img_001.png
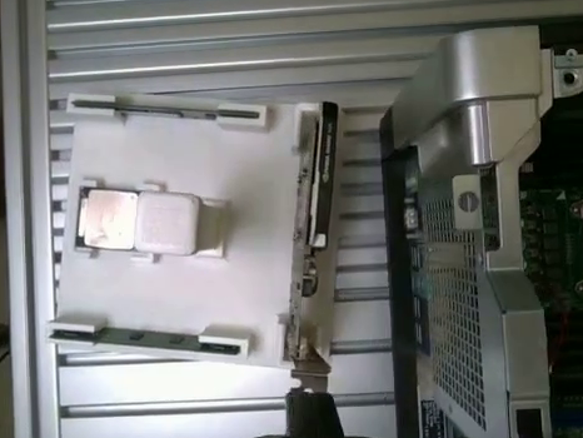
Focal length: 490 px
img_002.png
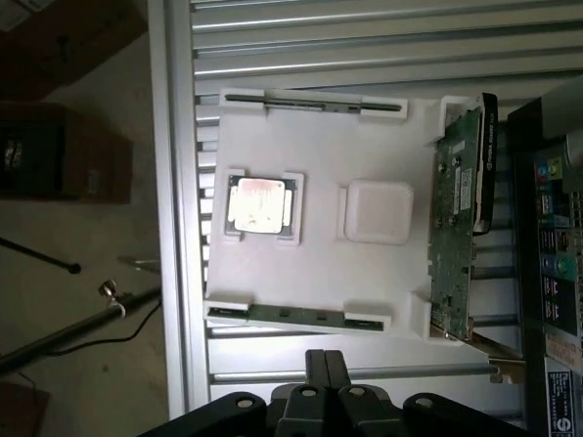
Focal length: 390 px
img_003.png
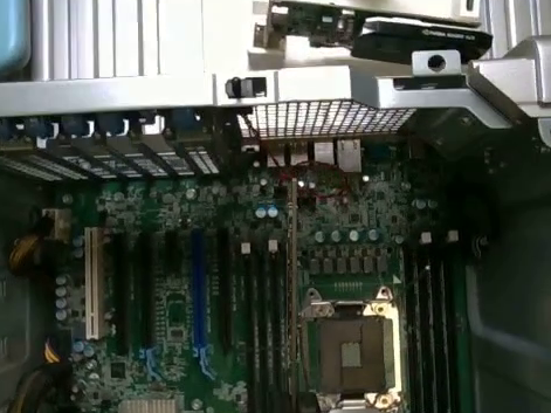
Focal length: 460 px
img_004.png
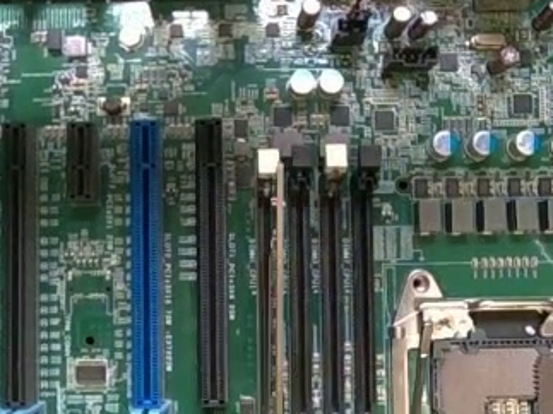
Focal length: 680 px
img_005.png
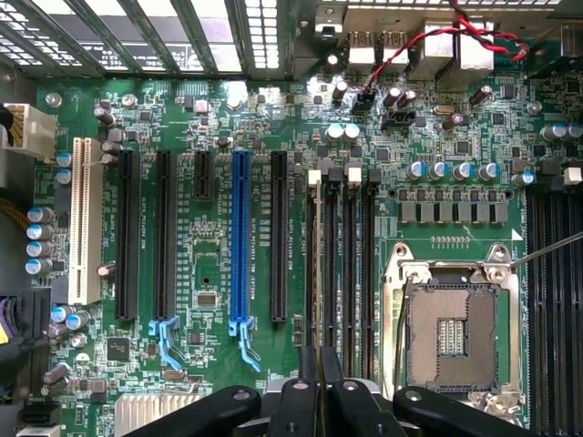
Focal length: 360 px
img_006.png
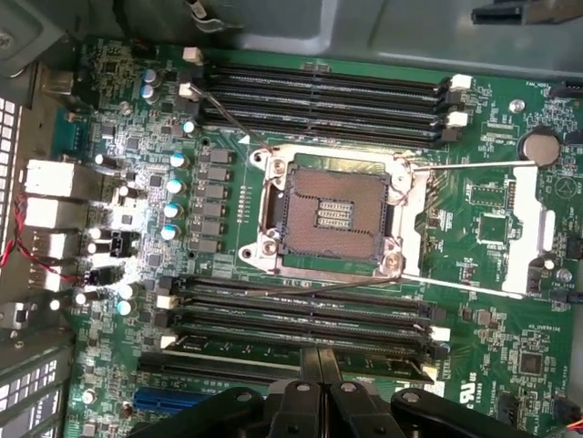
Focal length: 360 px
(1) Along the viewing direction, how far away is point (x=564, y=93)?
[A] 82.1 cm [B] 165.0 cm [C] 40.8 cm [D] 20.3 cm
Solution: [D] 20.3 cm
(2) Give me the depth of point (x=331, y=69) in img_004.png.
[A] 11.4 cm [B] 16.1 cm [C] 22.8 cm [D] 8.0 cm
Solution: [C] 22.8 cm
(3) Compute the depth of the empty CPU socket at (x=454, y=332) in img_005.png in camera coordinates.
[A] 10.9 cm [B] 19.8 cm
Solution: [B] 19.8 cm
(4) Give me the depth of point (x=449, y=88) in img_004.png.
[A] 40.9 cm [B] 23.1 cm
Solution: [B] 23.1 cm
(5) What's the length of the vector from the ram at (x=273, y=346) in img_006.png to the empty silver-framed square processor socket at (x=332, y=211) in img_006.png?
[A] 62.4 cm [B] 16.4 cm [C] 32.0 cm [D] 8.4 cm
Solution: [D] 8.4 cm
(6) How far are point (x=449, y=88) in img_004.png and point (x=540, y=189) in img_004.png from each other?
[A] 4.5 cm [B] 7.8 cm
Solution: [A] 4.5 cm
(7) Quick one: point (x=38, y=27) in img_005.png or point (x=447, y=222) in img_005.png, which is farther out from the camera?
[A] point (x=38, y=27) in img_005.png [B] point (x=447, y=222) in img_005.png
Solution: [B] point (x=447, y=222) in img_005.png
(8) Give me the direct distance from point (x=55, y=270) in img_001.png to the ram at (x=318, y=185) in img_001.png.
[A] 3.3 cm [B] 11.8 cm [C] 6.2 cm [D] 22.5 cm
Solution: [D] 22.5 cm
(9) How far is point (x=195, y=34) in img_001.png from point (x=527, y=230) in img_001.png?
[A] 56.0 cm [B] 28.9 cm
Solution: [B] 28.9 cm
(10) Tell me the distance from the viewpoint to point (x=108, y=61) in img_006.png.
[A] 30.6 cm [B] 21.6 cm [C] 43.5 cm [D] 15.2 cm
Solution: [B] 21.6 cm
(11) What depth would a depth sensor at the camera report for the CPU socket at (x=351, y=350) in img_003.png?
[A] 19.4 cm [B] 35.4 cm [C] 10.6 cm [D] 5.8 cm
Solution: [B] 35.4 cm
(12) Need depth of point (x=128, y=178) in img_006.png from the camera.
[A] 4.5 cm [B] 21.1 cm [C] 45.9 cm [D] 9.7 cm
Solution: [B] 21.1 cm
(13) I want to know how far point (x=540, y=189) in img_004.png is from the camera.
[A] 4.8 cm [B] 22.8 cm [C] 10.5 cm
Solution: [B] 22.8 cm
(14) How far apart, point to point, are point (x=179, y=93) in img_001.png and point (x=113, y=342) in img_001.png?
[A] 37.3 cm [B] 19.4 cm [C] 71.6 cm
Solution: [B] 19.4 cm
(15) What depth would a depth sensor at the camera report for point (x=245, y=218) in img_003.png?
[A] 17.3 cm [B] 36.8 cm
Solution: [B] 36.8 cm
